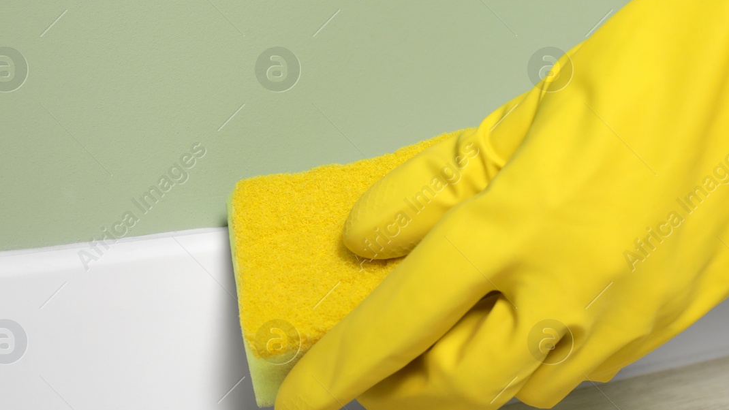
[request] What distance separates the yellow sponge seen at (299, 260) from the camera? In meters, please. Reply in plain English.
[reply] The z-distance from the camera to the yellow sponge seen at (299, 260) is 0.315m.
